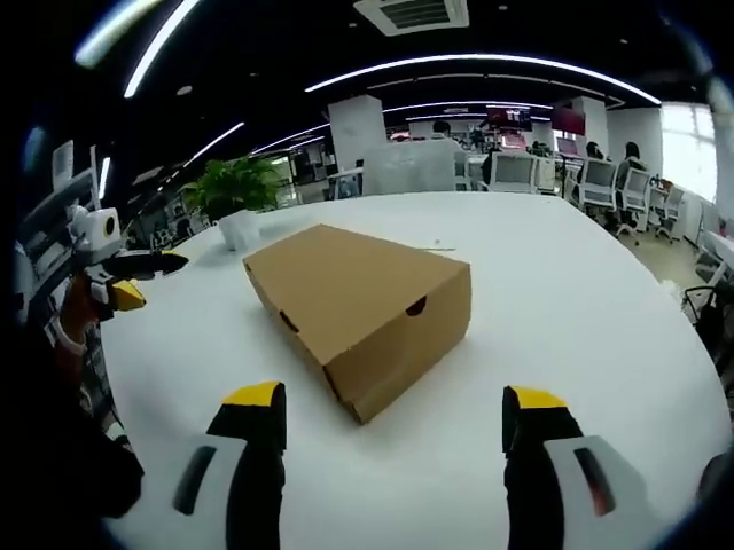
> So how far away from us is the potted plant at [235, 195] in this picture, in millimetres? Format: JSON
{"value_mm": 616}
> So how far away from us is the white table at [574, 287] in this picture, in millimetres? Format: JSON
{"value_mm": 291}
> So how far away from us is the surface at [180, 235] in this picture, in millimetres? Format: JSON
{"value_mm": 3560}
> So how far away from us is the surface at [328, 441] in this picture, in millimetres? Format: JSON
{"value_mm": 170}
